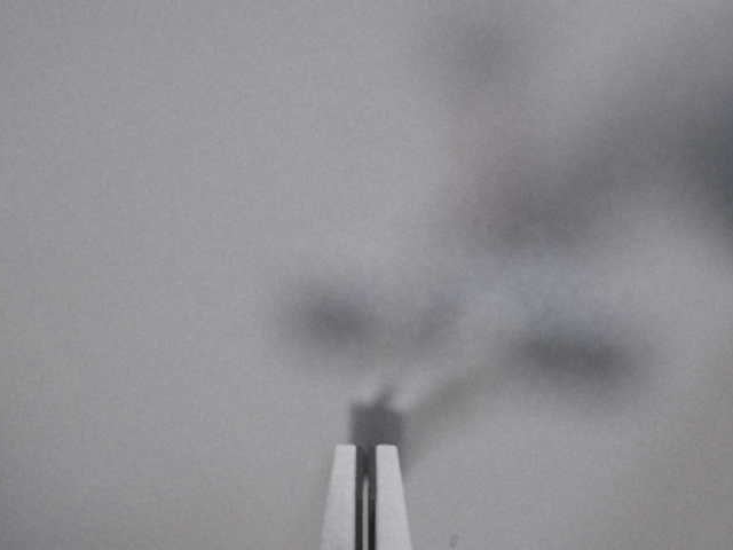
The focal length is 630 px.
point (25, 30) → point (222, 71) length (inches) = 1.7
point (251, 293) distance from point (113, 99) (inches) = 1.9
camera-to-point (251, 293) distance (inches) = 5.5
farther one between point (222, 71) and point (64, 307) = point (64, 307)
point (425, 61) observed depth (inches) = 4.6
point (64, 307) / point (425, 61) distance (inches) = 3.9
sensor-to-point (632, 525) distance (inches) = 5.6
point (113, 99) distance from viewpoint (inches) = 5.1
